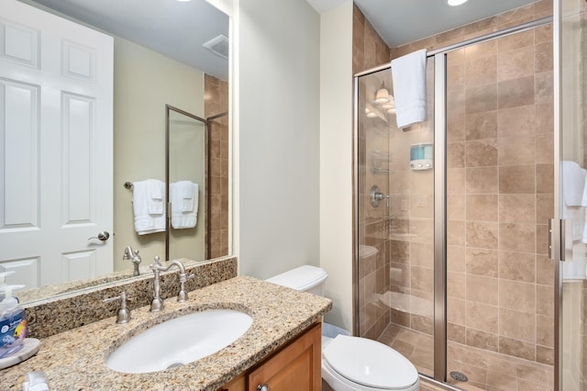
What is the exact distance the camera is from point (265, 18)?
4.86 ft

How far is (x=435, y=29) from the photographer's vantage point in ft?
7.11

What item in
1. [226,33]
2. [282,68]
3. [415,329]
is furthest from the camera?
[415,329]

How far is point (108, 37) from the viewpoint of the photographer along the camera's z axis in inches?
37.1

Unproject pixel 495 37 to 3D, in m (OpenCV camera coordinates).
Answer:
(1.03, -0.81, 1.34)

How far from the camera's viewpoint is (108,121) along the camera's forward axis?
936 mm

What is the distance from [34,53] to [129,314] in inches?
33.9

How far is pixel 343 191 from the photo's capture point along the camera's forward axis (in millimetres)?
1861

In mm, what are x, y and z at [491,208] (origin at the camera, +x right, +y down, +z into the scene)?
(1524, 103, 2023)

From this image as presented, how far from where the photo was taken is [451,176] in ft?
7.06

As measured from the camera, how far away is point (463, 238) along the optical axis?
2.12m

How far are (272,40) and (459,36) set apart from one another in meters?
1.66

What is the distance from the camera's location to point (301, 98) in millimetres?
1758

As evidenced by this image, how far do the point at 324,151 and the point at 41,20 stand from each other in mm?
1531

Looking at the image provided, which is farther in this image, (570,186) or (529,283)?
(529,283)

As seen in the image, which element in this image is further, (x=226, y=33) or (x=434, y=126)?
(x=434, y=126)

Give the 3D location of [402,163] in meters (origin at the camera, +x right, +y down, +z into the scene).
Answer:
(0.79, -0.23, 1.90)

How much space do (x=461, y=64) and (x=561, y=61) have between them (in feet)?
3.58

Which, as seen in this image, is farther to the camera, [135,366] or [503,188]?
[503,188]

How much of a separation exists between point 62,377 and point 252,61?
1.41 metres

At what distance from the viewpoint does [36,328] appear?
29.4 inches

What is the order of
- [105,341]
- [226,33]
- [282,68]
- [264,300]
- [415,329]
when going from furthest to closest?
[415,329] > [282,68] > [226,33] > [264,300] > [105,341]

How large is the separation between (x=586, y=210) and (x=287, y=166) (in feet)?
4.42
